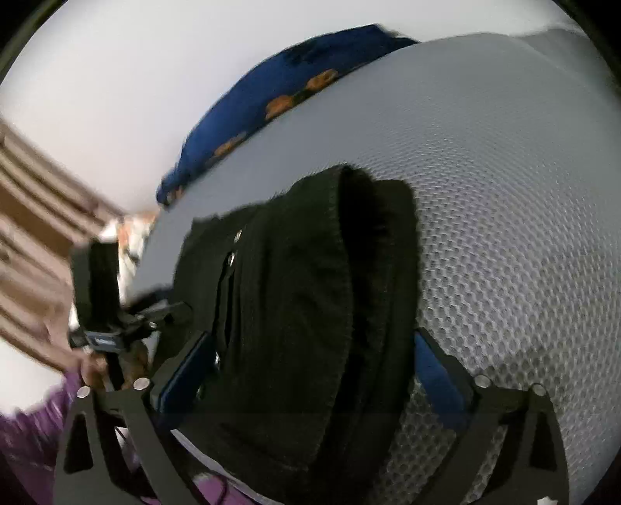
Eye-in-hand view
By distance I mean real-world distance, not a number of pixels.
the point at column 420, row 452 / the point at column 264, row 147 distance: 17 inches
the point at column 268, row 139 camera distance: 15 inches
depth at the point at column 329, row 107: 12 inches
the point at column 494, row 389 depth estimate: 2 inches
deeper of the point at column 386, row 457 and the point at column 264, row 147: the point at column 264, row 147
